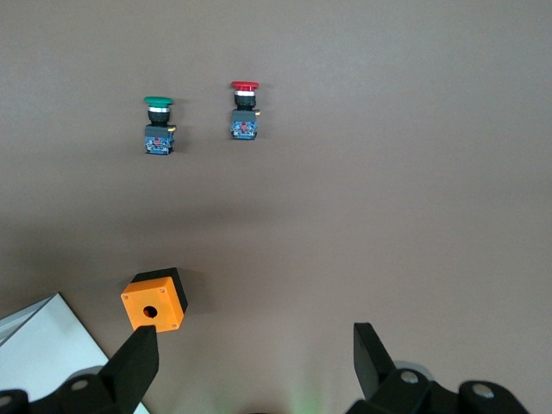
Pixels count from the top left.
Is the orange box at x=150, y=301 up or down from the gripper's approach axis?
Down.
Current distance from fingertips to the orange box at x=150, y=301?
40.4 cm.
